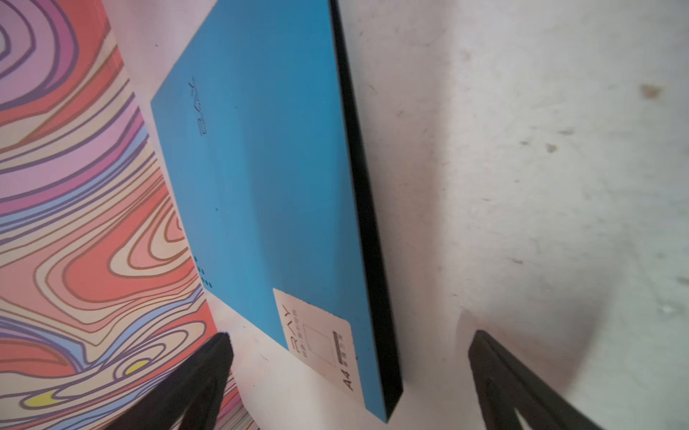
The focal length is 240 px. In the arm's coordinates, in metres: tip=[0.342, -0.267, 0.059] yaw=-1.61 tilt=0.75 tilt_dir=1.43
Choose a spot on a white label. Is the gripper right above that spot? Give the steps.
White label: pixel (319, 338)
Spot straight below the gripper: (402, 290)
Error right in the picture ≈ -0.045 m
Error up in the picture ≈ -0.050 m
Picture right, in the arm's axes = (cos(yaw), sin(yaw)) = (cos(-1.61), sin(-1.61)) = (-0.039, -0.999)
Picture up, in the arm's axes = (-sin(yaw), cos(yaw)) = (0.999, -0.039)
Move = error right * picture right + error up * picture up = -0.045 * (-0.039, -0.999) + (-0.050) * (0.999, -0.039) = (-0.048, 0.047) m
Target = tip + move = (0.342, -0.267) + (-0.048, 0.047) = (0.294, -0.220) m
Distance to move = sqrt((-0.048)^2 + 0.047^2) = 0.067 m
Lined up (within 0.02 m)? 0.067 >= 0.02, so no
